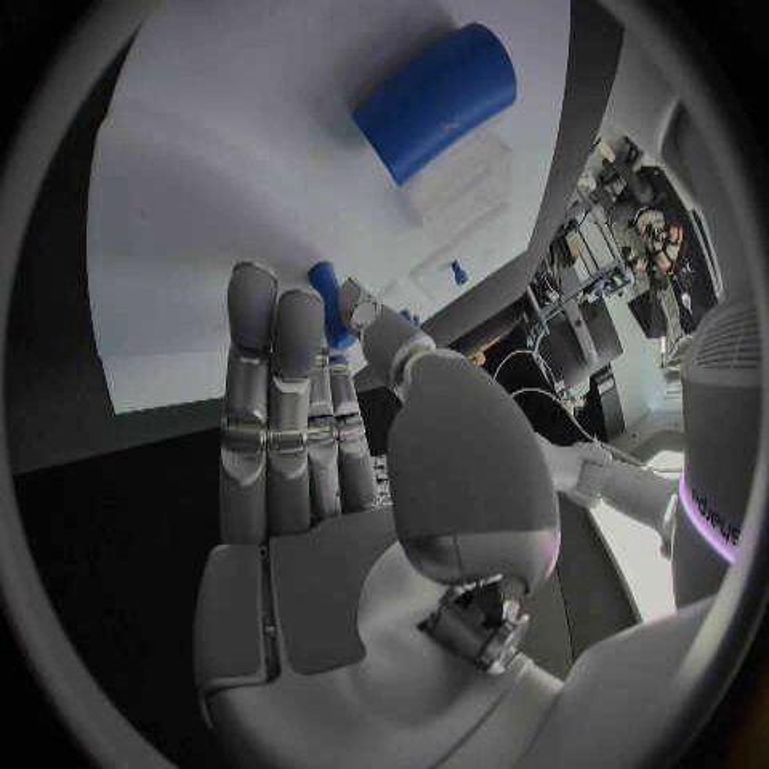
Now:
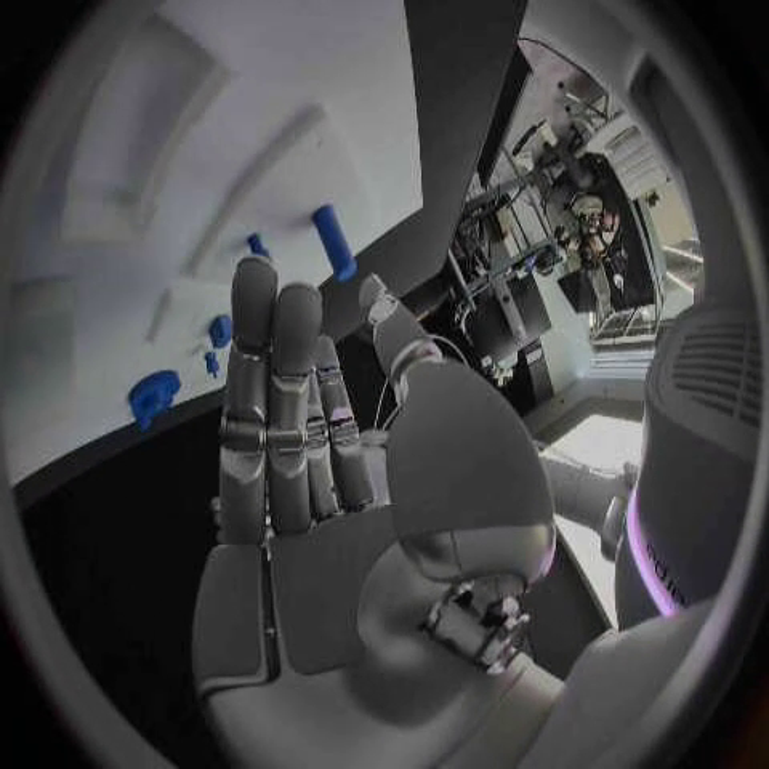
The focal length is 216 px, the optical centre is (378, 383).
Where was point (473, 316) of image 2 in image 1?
[547, 340]
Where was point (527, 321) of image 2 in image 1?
[600, 345]
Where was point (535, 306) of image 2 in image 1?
[607, 331]
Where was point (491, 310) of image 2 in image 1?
[564, 334]
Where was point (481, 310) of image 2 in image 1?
[554, 334]
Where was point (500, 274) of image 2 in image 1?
[572, 298]
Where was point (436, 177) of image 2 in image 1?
[537, 227]
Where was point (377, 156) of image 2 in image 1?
[515, 220]
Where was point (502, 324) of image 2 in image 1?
[575, 349]
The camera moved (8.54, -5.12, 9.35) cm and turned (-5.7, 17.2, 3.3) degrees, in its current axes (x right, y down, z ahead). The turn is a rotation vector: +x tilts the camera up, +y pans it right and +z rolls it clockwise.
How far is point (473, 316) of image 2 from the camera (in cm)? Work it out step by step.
In image 1: (547, 340)
Lens distortion: too large to triangulate
Depth ~ 121.9 cm
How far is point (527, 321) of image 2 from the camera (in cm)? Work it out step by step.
In image 1: (600, 345)
Lens distortion: too large to triangulate
Depth ~ 110.7 cm
